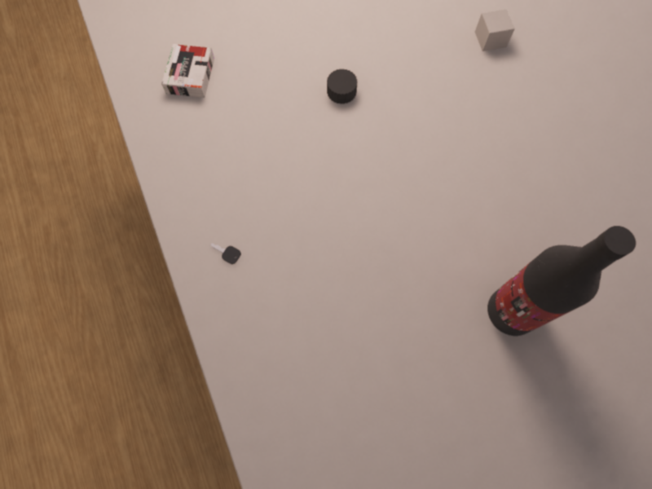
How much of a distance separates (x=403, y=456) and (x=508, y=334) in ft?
0.773

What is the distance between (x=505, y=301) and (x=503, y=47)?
0.515 meters

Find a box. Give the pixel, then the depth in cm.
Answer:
(188,71), 88.9 cm

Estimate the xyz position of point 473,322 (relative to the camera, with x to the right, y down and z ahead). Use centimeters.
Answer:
(22.1, 11.7, 76.1)

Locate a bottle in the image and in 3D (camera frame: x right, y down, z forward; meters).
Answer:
[557,282], at (0.258, 0.042, 0.566)

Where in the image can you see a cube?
[494, 30]

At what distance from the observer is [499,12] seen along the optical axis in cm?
91.0

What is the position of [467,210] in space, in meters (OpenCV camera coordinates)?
(0.230, -0.055, 0.826)

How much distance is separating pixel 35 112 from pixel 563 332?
190.1cm

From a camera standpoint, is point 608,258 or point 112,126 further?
point 112,126

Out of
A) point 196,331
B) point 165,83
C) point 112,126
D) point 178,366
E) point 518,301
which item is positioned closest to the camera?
point 518,301

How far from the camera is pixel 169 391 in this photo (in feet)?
4.968

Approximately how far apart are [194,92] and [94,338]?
1004 millimetres

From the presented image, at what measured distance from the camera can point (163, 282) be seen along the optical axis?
163.3 centimetres

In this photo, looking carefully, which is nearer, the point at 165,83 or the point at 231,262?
the point at 231,262

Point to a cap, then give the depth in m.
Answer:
(341, 85), 0.878 m

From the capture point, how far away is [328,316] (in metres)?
0.765

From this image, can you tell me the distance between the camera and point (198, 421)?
148.4 cm

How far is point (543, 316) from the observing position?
24.96 inches

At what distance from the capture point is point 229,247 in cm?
80.1

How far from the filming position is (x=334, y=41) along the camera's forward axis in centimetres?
94.7
